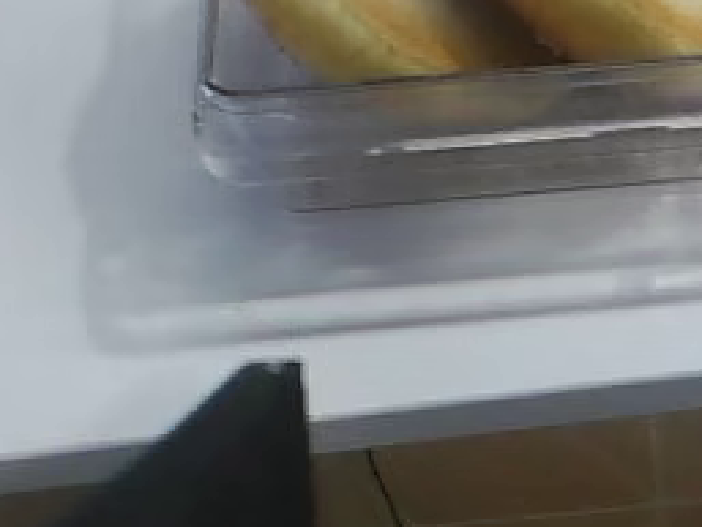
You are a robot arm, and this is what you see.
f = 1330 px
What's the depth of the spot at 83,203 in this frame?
About 320 mm.

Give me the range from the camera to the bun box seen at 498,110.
Roughly 259 mm.

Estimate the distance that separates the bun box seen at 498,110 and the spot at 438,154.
That's roughly 15 mm.

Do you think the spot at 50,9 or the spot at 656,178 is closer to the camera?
The spot at 656,178 is nearer the lens.

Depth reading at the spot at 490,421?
Roughly 289 mm.

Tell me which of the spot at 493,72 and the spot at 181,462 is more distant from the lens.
It's the spot at 493,72.

